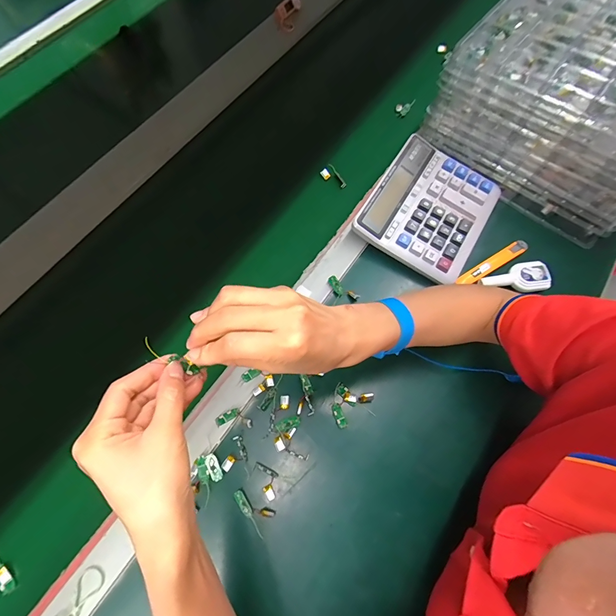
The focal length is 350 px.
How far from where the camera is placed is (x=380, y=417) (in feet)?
1.348

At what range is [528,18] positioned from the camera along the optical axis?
18.63 inches

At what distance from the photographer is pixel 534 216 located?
0.507 m

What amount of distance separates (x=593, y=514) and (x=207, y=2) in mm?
1994

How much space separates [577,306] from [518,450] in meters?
0.134

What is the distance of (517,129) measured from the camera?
439mm

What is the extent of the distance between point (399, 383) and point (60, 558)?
43.1 centimetres

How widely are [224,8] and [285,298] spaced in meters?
1.806

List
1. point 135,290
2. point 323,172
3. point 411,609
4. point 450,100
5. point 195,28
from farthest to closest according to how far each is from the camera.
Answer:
point 195,28 > point 135,290 > point 323,172 > point 450,100 > point 411,609

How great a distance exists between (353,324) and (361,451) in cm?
18.4

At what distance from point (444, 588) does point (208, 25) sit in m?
2.033

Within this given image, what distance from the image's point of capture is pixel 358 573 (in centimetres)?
35.4

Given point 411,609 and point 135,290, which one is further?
point 135,290

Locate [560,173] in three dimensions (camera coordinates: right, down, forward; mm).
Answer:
(324, -173, 445)

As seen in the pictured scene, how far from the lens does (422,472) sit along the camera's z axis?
0.391m

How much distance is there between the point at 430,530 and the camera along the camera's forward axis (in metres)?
0.367

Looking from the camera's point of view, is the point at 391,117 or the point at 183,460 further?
the point at 391,117

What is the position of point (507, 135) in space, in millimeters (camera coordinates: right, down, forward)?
(261, -226, 452)

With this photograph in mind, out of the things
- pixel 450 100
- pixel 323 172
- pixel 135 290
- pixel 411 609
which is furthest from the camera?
pixel 135 290

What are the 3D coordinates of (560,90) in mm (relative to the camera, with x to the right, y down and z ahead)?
(287, -248, 394)

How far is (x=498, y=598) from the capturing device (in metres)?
0.218

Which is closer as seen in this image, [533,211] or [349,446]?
[349,446]

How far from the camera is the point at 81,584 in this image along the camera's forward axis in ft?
1.145
